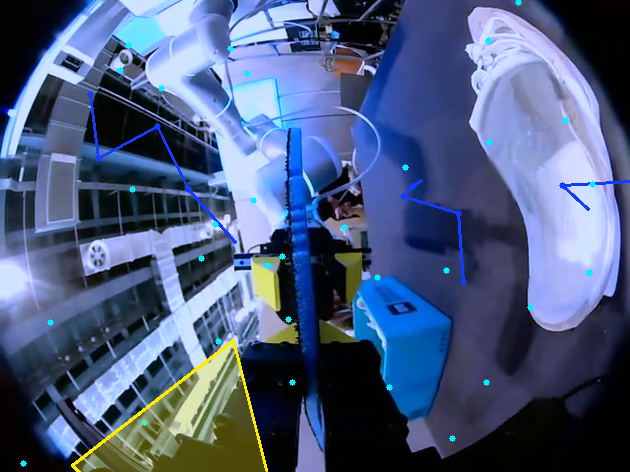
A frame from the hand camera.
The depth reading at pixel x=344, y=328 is 7.1 ft.
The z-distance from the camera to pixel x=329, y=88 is 5.6 ft.
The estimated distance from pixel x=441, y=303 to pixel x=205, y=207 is 23.1 ft.
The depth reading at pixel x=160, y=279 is 12.5 ft.
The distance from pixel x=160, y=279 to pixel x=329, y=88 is 16.2 ft.
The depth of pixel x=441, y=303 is 1.1 ft.
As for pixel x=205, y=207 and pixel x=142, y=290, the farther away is pixel x=205, y=207.
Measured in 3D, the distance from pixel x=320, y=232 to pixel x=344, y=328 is 7.2 ft.
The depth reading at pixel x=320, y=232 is 0.7 ft.
